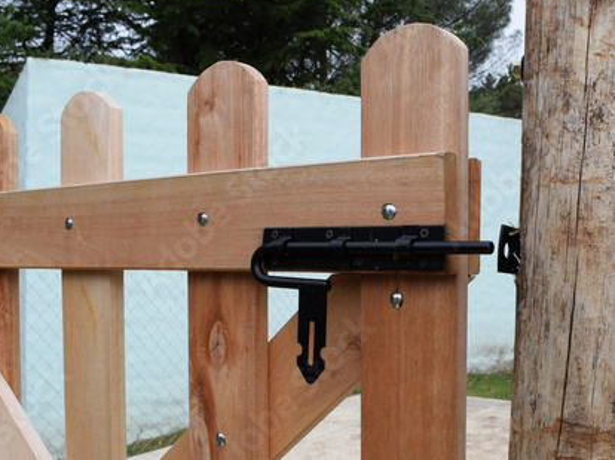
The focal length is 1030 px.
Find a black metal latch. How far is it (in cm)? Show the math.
Pixel: (346, 258)
Edges: (257, 279), (492, 244)
Apparent size = √((492 − 257)² + (279 − 244)²) = 238 px
Real size ≈ 22.4 cm
Distance from the camera = focal length × real size ÷ apparent size = 1030 × 22.4 ÷ 238 = 96.9 cm
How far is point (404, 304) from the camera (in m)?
0.963
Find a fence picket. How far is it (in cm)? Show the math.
Pixel: (431, 303)
Edges: (413, 457), (419, 24)
Apparent size = √((419 − 413)² + (457 − 24)²) = 433 px
Real size ≈ 40.2 cm
Distance from the camera = focal length × real size ÷ apparent size = 1030 × 40.2 ÷ 433 = 95.6 cm
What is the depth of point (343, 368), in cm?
100.2
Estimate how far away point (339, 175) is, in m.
0.978
